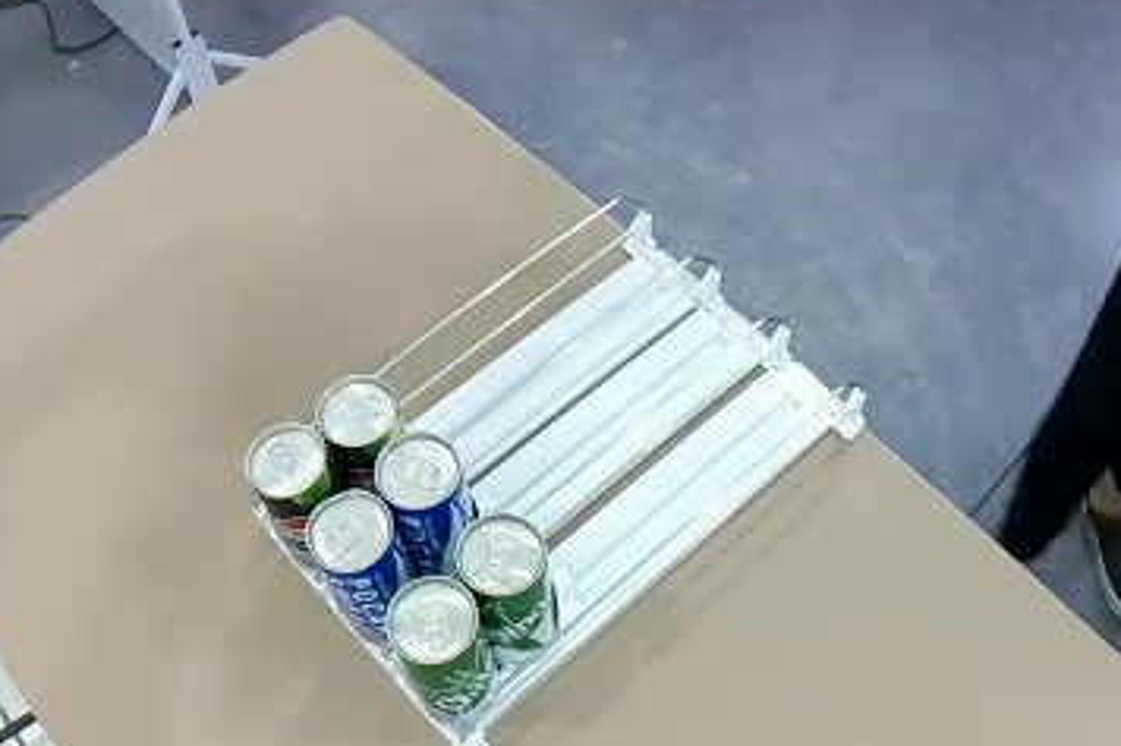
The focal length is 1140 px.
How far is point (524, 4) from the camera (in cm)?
223.1
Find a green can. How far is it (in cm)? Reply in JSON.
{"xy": [436, 621], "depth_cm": 61.5}
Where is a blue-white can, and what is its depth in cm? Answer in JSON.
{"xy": [351, 530], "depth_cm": 63.3}
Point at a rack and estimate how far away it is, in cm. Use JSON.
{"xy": [625, 410], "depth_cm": 83.0}
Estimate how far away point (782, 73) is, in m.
2.19
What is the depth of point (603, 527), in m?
0.79
